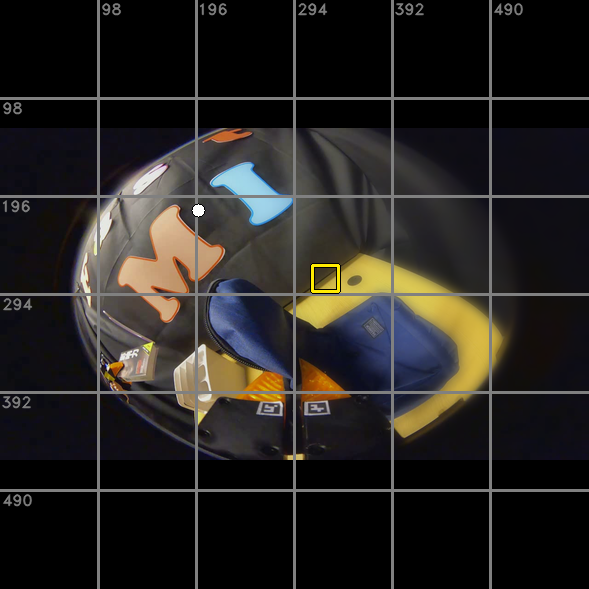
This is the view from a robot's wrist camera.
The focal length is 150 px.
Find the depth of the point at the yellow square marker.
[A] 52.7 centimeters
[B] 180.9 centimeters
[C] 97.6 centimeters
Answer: A
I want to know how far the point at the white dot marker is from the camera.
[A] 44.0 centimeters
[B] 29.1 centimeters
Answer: B
